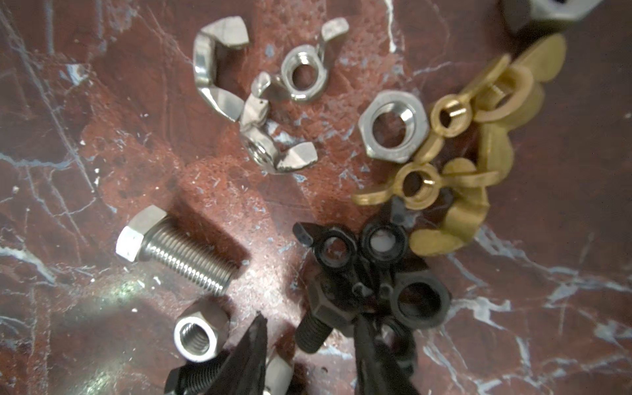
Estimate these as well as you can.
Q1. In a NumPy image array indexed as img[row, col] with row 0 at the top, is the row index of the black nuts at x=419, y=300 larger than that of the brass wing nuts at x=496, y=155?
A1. Yes.

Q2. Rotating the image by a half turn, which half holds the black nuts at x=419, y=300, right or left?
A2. Left.

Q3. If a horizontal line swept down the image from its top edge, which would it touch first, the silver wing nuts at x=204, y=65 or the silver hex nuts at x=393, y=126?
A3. The silver wing nuts.

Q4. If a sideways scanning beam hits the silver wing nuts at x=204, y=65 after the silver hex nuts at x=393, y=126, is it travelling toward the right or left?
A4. Left.

